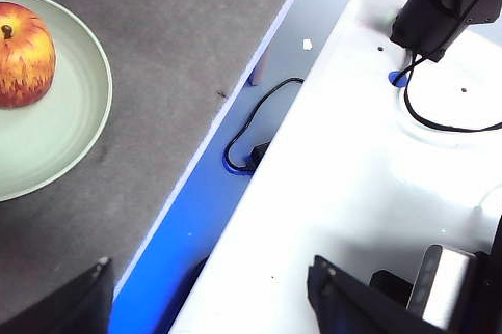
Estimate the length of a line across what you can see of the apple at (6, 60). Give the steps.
Actual size ~ 7.9 cm
Edges: (1, 1), (10, 107)
Size in the image = sqrt((10 - 1)**2 + (107 - 1)**2) = 106 px
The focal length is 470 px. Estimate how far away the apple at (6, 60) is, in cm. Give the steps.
Depth = focal length * actual size / size in the image = 470 * 7.9 / 106 = 35.0 cm
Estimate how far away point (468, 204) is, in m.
0.418
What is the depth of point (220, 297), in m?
0.356
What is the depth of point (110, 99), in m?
0.380
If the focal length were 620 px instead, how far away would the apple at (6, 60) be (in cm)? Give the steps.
Depth = focal length * actual size / size in the image = 620 * 7.9 / 106 = 46.2 cm
